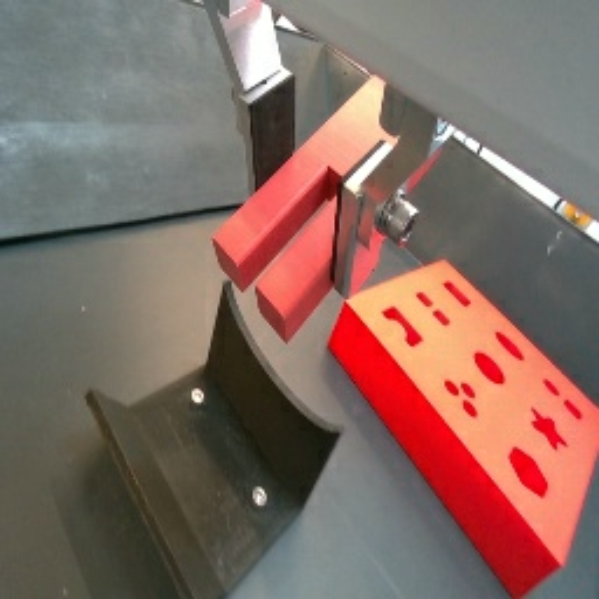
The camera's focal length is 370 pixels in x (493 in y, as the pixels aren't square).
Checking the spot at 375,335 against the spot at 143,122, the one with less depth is the spot at 375,335.
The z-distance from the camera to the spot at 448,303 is 17.3 inches.
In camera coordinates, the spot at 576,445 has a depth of 14.0 inches.
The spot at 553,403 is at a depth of 15.2 inches.
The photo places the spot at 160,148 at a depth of 16.8 inches.
